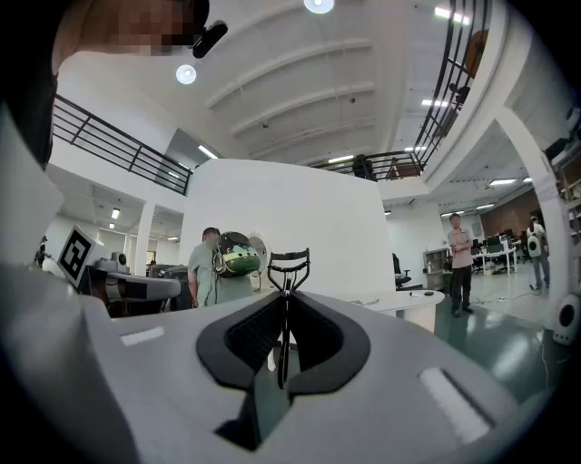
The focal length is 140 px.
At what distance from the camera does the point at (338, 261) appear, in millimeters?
1496 millimeters
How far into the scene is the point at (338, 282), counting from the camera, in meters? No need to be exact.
1.44 meters
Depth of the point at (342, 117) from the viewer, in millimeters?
4151 millimeters
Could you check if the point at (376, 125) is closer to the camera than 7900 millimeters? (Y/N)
Y
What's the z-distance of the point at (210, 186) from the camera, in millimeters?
2749 millimeters
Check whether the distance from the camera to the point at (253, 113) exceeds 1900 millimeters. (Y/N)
Y
